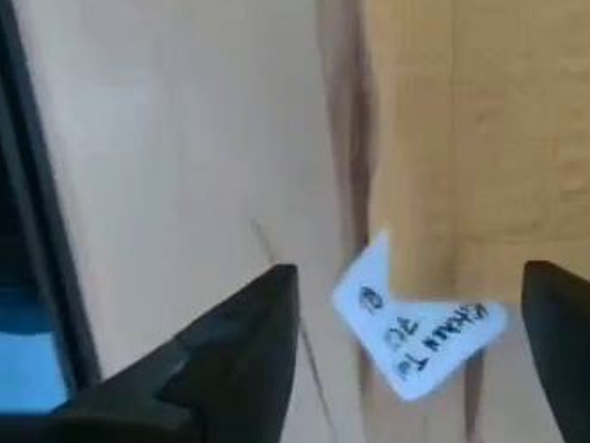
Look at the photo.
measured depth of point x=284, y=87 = 151 millimetres
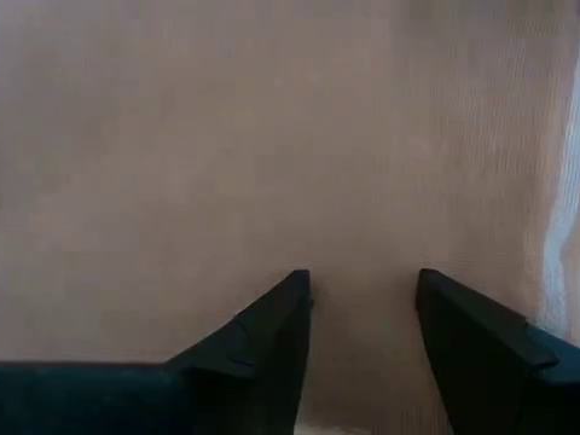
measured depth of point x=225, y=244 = 123 millimetres
